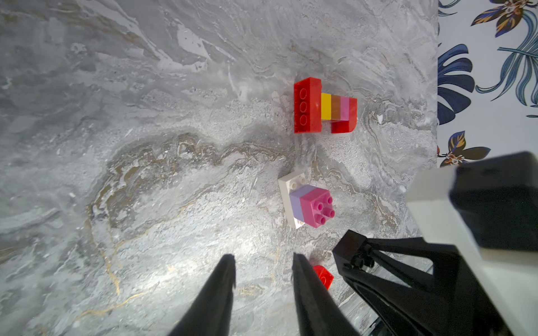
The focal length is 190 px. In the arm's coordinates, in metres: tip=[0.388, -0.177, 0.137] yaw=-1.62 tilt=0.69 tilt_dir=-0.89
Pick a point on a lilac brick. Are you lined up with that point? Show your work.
Lilac brick: pixel (305, 189)
Going straight down, the gripper lands at: (203, 206)
Offset right in the picture ≈ 0.120 m
Offset up in the picture ≈ 0.011 m
Picture right, in the arm's axes = (cos(yaw), sin(yaw)) = (cos(-1.62), sin(-1.62)) = (-0.049, -0.999)
Picture up, in the arm's axes = (-sin(yaw), cos(yaw)) = (0.999, -0.049)
Move = offset right · picture right + offset up · picture up = 0.120 · (-0.049, -0.999) + 0.011 · (0.999, -0.049) = (0.005, -0.120) m
Target = tip + move = (0.388, -0.177) + (0.005, -0.120) = (0.393, -0.297) m
Length of the move = √(0.005² + (-0.120)²) = 0.120 m
Lined up (within 0.02 m)? 0.120 ≥ 0.02, so no
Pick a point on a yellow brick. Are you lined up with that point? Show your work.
Yellow brick: pixel (326, 97)
Going straight down, the gripper lands at: (203, 206)
Offset right in the picture ≈ 0.148 m
Offset up in the picture ≈ 0.121 m
Picture right, in the arm's axes = (cos(yaw), sin(yaw)) = (cos(-1.62), sin(-1.62)) = (-0.049, -0.999)
Picture up, in the arm's axes = (-sin(yaw), cos(yaw)) = (0.999, -0.049)
Move = offset right · picture right + offset up · picture up = 0.148 · (-0.049, -0.999) + 0.121 · (0.999, -0.049) = (0.114, -0.154) m
Target = tip + move = (0.388, -0.177) + (0.114, -0.154) = (0.502, -0.331) m
Length of the move = √(0.114² + (-0.154)²) = 0.192 m
Lined up (within 0.02 m)? 0.192 ≥ 0.02, so no
